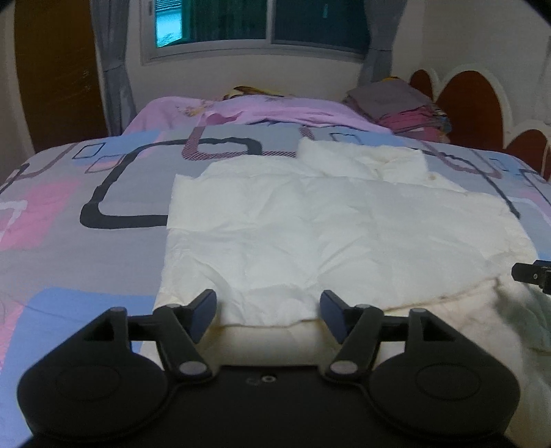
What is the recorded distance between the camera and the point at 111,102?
131.5 centimetres

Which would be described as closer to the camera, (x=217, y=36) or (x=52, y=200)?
(x=52, y=200)

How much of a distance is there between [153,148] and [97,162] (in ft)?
0.380

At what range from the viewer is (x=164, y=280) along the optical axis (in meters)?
0.192

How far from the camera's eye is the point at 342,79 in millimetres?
1590

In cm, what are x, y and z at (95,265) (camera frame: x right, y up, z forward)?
(-18.6, -3.5, 22.7)

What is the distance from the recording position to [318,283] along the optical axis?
0.194 m

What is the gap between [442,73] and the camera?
123.7cm

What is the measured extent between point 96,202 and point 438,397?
401 millimetres

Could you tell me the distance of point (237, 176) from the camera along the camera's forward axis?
29.4 centimetres

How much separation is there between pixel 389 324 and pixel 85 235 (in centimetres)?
32.5

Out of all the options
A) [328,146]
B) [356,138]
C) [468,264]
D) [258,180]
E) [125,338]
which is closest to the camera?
[125,338]

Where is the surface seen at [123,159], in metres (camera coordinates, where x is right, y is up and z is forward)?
(-0.268, 0.137, 0.403)

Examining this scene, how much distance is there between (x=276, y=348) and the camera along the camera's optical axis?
0.539 ft

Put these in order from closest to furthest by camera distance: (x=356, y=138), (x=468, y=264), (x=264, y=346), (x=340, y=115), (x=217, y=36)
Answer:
1. (x=264, y=346)
2. (x=468, y=264)
3. (x=356, y=138)
4. (x=340, y=115)
5. (x=217, y=36)

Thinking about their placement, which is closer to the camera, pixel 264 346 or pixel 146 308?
pixel 264 346

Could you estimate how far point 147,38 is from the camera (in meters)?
1.214

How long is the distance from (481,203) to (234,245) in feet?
1.067

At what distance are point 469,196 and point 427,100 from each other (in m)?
1.351

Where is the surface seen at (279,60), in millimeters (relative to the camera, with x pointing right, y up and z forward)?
(71, 1183, 1469)

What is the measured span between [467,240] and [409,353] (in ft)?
0.801

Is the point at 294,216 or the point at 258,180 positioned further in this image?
the point at 258,180

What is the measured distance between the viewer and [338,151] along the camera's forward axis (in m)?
0.363
